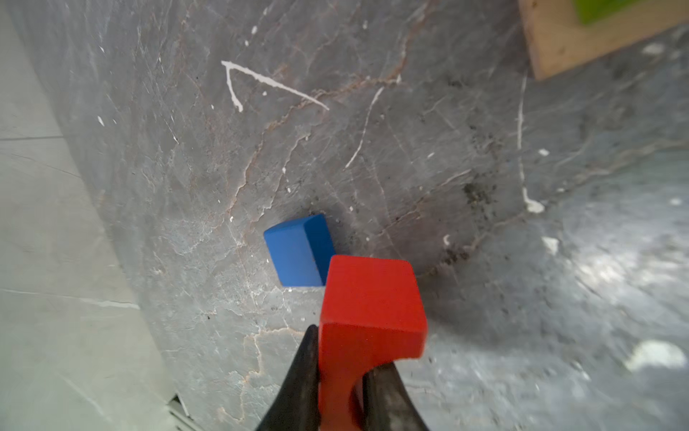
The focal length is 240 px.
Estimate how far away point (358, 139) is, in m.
0.098
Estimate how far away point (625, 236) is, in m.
0.065
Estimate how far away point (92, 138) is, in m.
0.259
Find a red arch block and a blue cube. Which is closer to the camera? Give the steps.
Red arch block: at (371, 327), depth ≈ 6.4 cm
Blue cube: at (300, 241), depth ≈ 11.0 cm
Comparison: 6.4 < 11.0
Closer to the camera: red arch block
